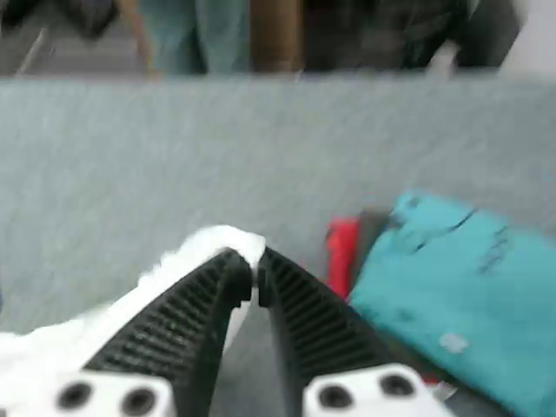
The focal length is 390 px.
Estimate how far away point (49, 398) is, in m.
0.072
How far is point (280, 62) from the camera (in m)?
1.276
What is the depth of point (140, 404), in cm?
7.4
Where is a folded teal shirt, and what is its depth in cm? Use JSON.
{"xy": [451, 287], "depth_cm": 31.6}
